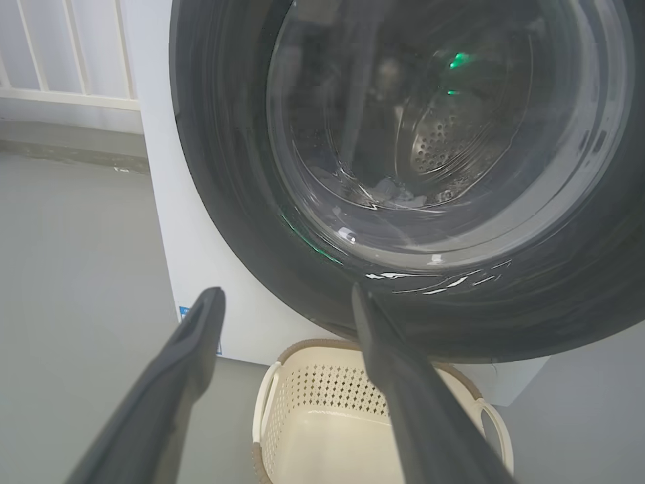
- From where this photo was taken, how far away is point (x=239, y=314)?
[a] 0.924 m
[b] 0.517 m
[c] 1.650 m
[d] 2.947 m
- [b]
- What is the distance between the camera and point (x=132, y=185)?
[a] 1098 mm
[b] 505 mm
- [a]
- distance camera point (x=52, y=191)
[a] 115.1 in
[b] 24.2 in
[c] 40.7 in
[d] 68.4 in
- [c]
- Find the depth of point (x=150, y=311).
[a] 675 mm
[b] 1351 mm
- [a]
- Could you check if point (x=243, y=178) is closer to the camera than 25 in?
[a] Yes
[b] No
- [a]
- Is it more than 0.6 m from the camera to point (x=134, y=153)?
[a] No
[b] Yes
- [b]
